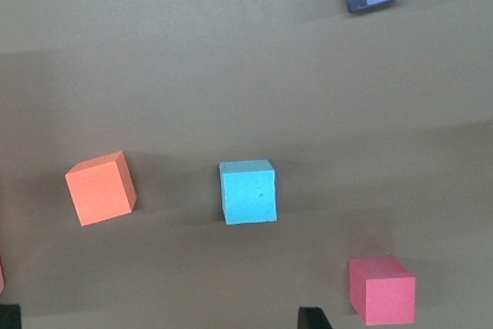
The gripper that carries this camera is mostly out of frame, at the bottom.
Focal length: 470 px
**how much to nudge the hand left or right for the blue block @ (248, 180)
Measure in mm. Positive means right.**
73

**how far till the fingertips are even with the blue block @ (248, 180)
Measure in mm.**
354

